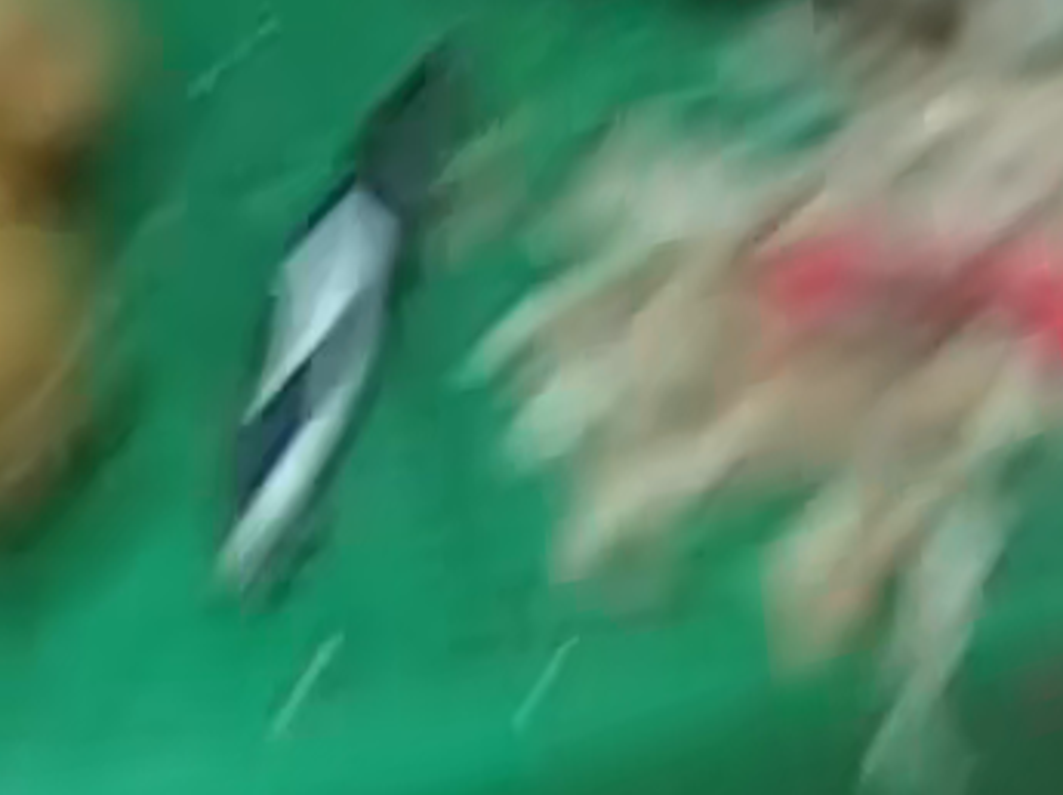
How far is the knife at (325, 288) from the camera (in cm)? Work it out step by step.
Edge pixels: (429, 52), (246, 599)
Physical size parallel to the image plane ≈ 15.0 cm
Apparent size = sqrt((429 - 246)^2 + (599 - 52)^2) = 577 px
Focal length ≈ 2260 px
Distance from the camera = focal length * physical size / apparent size = 2260 * 15.0 / 577 = 58.8 cm
